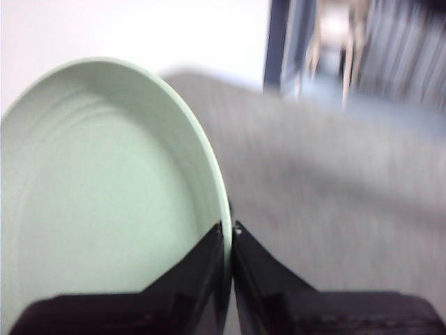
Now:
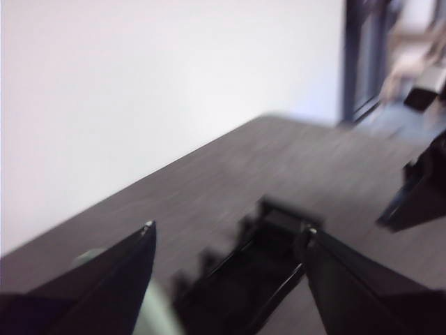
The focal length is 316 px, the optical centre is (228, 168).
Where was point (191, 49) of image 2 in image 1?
out of view
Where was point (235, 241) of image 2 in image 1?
hidden
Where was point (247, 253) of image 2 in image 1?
hidden
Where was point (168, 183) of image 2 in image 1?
hidden
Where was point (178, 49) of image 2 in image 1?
out of view
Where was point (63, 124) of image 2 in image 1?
out of view
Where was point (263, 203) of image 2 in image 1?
hidden
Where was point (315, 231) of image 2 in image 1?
on the gripper
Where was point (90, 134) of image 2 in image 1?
out of view
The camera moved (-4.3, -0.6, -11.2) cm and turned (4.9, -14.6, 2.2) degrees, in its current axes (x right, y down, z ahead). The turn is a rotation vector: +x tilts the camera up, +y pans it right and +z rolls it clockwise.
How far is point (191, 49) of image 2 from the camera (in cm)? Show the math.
In image 1: out of view, so can't triangulate
Depth by eye ~ 83.3 cm
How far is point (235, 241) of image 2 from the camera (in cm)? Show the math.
In image 1: hidden, so can't triangulate
Depth by eye ~ 59.8 cm
